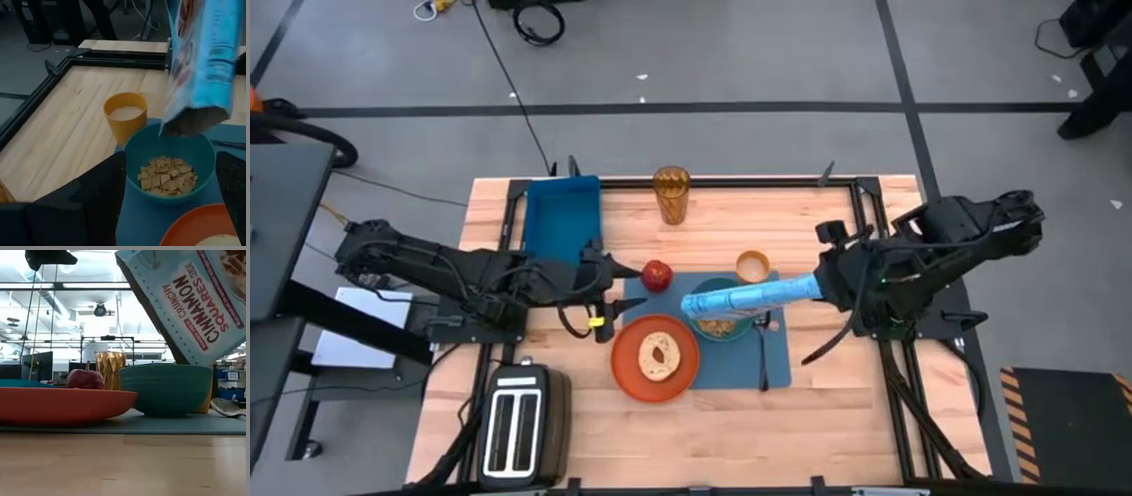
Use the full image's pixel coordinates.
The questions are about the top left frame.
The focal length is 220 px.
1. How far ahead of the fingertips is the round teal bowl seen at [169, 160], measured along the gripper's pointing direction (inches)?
10.5 in from the fingertips.
